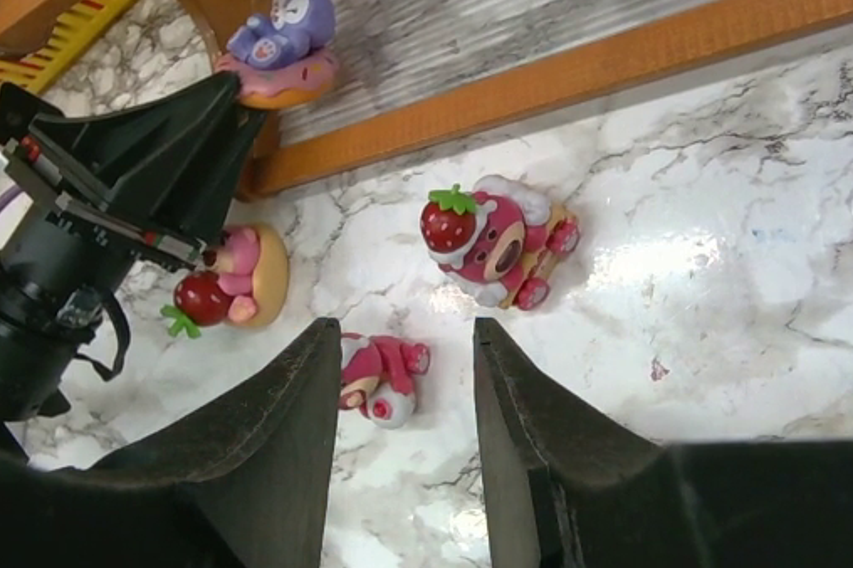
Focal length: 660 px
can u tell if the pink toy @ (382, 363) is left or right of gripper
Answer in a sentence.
In this image, the pink toy @ (382, 363) sits on the gripper's left.
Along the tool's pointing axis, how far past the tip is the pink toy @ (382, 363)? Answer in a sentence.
The gripper's remaining advance to be level with the pink toy @ (382, 363) is 7.5 cm.
